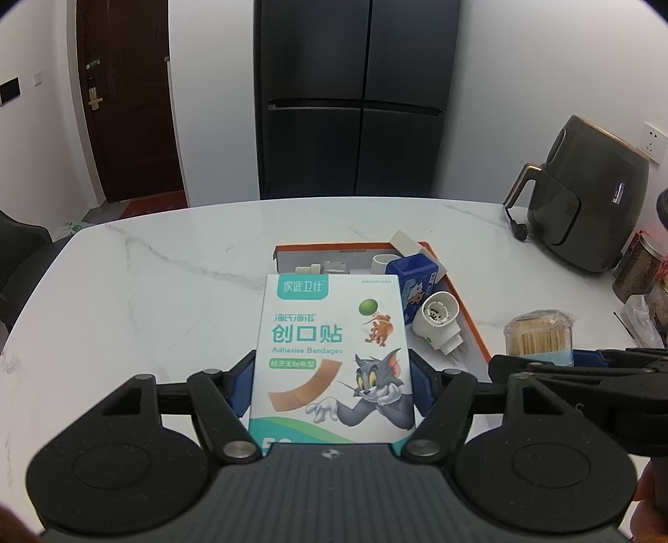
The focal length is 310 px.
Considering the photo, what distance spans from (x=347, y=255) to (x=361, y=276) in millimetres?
303

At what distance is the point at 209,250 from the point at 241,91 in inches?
35.70

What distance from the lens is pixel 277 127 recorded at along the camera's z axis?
46.93 inches

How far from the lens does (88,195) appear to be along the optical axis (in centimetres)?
180.1

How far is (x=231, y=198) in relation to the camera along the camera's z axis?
1.353 m

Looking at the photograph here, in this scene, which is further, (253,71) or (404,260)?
(253,71)

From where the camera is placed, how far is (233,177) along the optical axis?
1.287 metres

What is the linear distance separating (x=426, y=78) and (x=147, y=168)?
1994 mm

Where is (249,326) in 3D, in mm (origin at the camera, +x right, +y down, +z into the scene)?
(-108, 52, 388)

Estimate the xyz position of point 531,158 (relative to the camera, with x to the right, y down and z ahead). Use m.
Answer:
(0.681, -0.437, 0.848)

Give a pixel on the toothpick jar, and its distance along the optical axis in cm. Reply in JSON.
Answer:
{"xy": [539, 332], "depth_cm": 15.2}

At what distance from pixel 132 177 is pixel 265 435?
2.568m

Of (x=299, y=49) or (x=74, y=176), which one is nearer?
(x=299, y=49)

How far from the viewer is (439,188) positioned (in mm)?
1521

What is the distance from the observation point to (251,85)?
1.025 metres

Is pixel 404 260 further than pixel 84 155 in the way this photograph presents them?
No

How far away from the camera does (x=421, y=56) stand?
1.040 meters

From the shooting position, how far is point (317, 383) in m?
0.124
